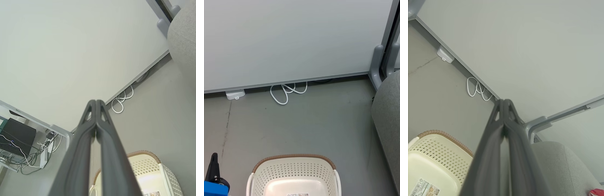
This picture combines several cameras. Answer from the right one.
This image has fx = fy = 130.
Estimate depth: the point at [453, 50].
71.3 cm.

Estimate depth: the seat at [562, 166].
56.5 cm.

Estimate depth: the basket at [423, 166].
44.6 cm.

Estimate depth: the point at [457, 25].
62.9 cm.

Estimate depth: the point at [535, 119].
96.7 cm.

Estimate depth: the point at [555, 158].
60.0 cm.

